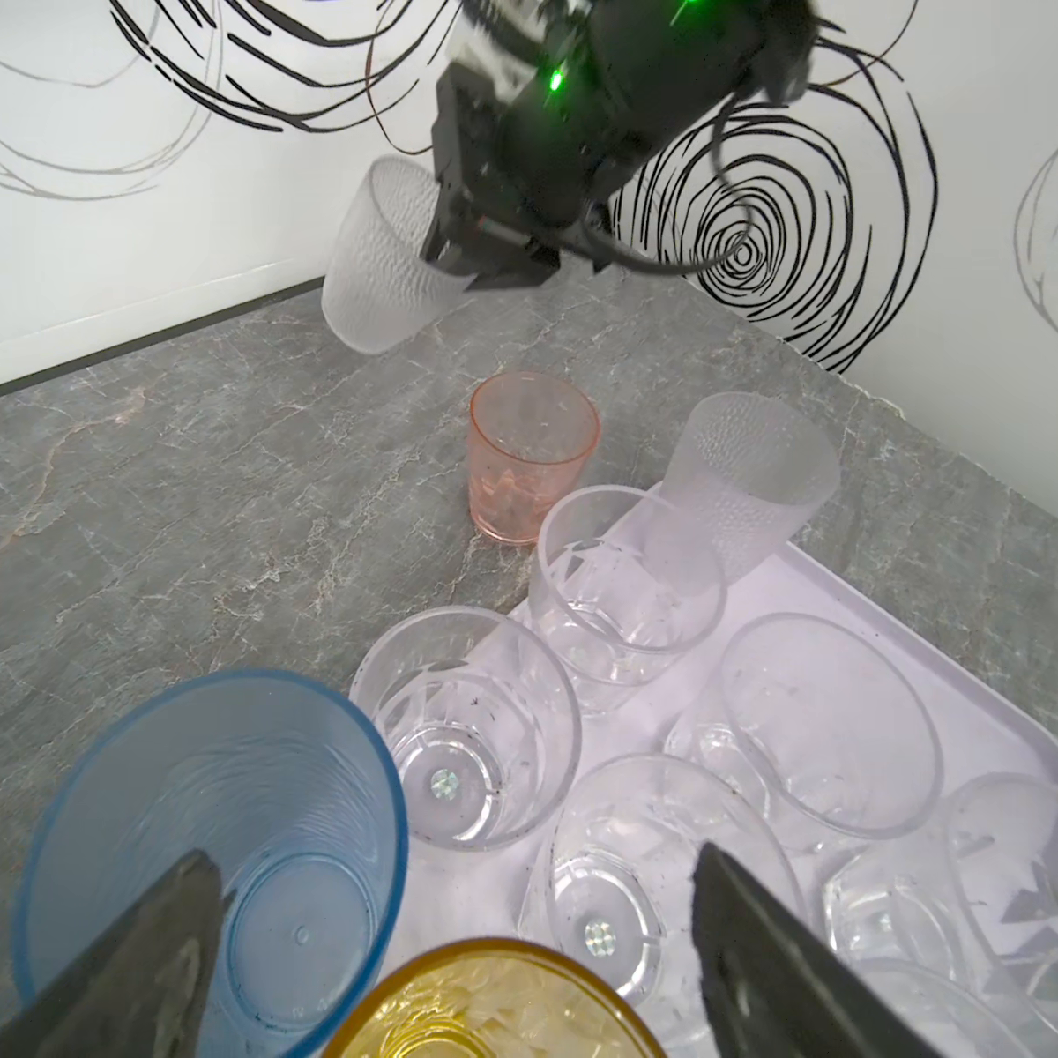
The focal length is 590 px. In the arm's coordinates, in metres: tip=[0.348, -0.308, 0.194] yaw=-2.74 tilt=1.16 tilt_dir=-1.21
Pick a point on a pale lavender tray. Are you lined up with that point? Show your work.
Pale lavender tray: pixel (835, 587)
Where the gripper would land if lowered vertically: (432, 929)
Gap right in the picture ≈ 0.259 m
Gap up in the picture ≈ 0.191 m
Picture right, in the arm's axes = (cos(yaw), sin(yaw)) = (cos(-2.74), sin(-2.74)) = (-0.920, -0.391)
Picture up, in the arm's axes = (-sin(yaw), cos(yaw)) = (0.391, -0.920)
Move = gap right × picture right + gap up × picture up = 0.259 × (-0.920, -0.391) + 0.191 × (0.391, -0.920) = (-0.164, -0.277) m
Target = tip + move = (0.348, -0.308) + (-0.164, -0.277) = (0.184, -0.585) m
Distance to move = √((-0.164)² + (-0.277)²) = 0.322 m
Lined up (within 0.02 m)? 0.322 ≥ 0.02, so no
